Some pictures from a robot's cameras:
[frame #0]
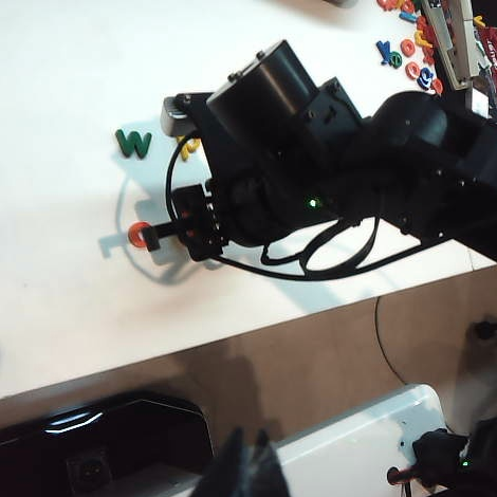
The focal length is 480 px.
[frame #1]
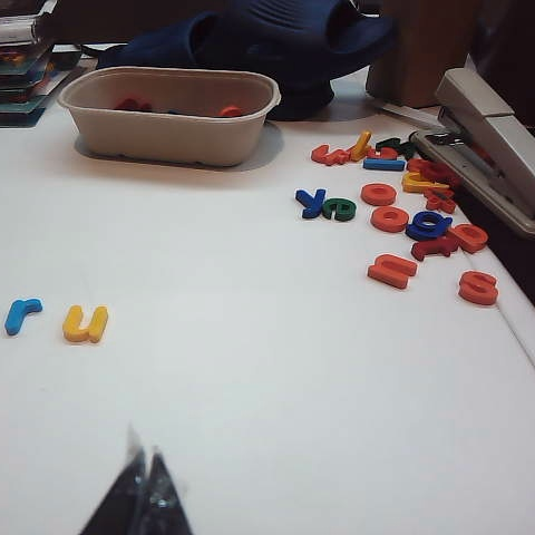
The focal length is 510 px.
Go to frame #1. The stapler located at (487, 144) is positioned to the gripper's right.
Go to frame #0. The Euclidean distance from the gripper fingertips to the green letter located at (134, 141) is 412mm.
